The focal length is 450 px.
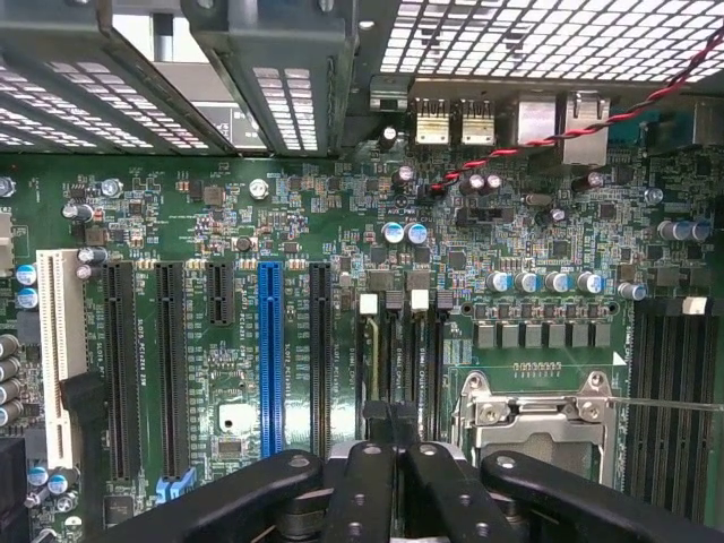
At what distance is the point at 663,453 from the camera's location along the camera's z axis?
0.20 m

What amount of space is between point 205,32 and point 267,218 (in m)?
0.11

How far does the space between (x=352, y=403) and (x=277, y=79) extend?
0.453ft

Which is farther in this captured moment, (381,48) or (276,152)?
(276,152)

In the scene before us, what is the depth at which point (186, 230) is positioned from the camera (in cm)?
18.2

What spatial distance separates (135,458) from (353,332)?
10.6 centimetres

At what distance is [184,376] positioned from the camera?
0.610 feet

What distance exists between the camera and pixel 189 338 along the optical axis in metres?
0.19

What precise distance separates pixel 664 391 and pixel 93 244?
0.834 feet

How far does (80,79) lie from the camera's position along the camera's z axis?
9.6 centimetres

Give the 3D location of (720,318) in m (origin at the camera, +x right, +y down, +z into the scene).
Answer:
(0.162, 0.019, 0.198)

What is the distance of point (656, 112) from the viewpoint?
0.18m

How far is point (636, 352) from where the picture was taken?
20.0 centimetres

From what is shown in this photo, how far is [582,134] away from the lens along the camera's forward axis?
0.13 m

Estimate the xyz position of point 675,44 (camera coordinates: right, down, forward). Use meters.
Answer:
(0.088, -0.065, 0.123)

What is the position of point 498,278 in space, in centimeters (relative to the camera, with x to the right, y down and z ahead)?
(5.7, 0.1, 18.4)

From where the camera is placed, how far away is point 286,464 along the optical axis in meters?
0.10

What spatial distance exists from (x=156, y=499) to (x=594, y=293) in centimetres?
21.2

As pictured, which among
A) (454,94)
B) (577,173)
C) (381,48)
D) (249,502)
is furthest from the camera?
(577,173)

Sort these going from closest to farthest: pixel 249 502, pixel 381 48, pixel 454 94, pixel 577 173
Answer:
pixel 249 502 → pixel 381 48 → pixel 454 94 → pixel 577 173

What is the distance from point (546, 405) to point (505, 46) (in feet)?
0.48

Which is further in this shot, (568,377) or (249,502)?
(568,377)
